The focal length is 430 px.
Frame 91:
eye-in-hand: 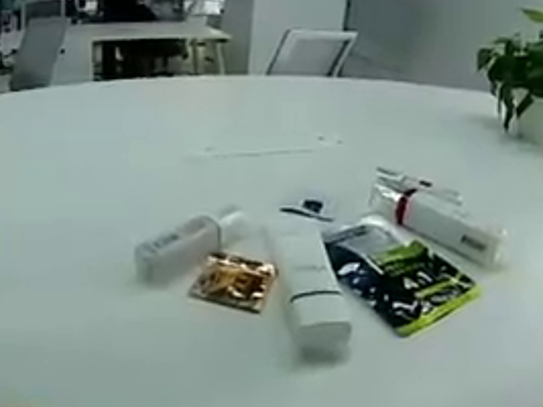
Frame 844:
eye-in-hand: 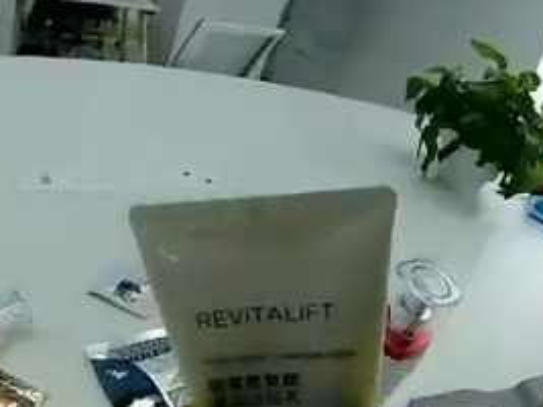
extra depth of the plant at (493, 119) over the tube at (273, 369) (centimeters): 69.4
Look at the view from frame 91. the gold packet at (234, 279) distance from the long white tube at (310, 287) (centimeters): 7.7
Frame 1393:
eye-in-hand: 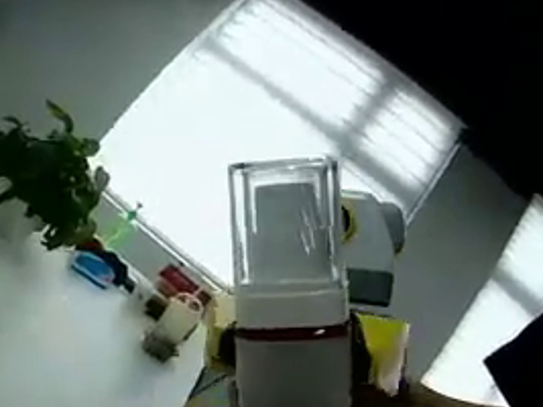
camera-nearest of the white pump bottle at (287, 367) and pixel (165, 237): white pump bottle at (287, 367)
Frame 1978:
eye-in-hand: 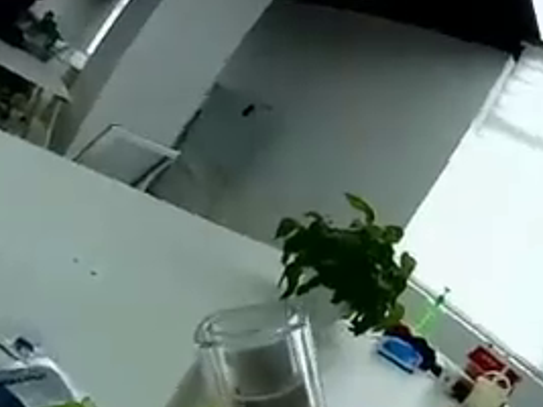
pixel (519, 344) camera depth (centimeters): 197.5
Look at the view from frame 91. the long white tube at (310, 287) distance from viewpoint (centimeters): 32.6
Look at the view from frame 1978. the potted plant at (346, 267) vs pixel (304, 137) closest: potted plant at (346, 267)
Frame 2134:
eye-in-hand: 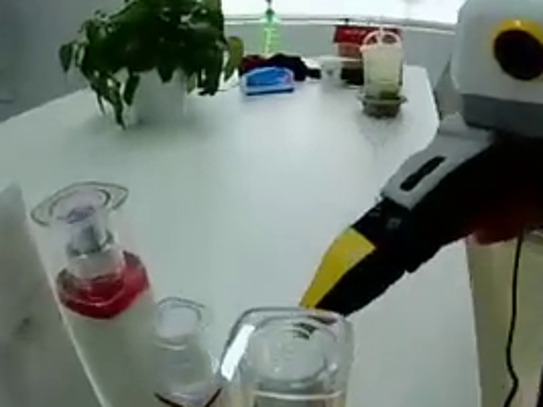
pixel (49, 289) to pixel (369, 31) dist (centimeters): 127.3
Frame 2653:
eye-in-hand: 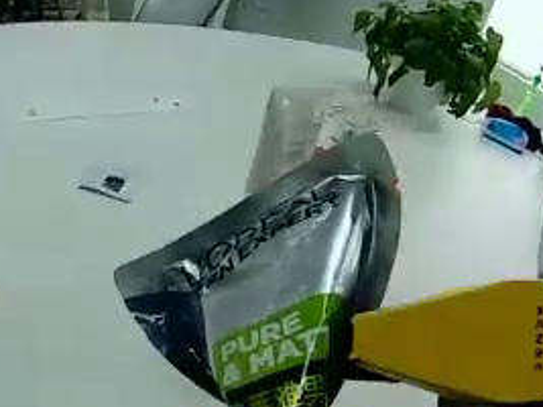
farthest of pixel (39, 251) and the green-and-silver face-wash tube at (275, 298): pixel (39, 251)
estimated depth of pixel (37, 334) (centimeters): 27.2
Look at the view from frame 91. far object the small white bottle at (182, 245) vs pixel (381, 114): pixel (381, 114)
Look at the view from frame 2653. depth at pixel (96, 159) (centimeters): 48.0
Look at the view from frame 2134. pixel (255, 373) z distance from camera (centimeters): 8.4
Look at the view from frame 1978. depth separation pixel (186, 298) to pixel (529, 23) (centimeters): 164.5
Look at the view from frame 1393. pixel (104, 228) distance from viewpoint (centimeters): 240.0
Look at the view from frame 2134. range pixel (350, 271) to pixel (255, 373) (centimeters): 9.6
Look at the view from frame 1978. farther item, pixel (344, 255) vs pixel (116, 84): pixel (116, 84)
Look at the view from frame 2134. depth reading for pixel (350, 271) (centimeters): 17.3
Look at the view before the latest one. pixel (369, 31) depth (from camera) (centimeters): 122.5
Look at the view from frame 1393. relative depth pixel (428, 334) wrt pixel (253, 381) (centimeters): 231.1
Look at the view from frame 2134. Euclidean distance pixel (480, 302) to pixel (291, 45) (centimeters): 160.6
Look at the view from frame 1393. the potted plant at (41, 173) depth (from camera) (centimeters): 86.3
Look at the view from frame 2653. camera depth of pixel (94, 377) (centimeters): 26.0
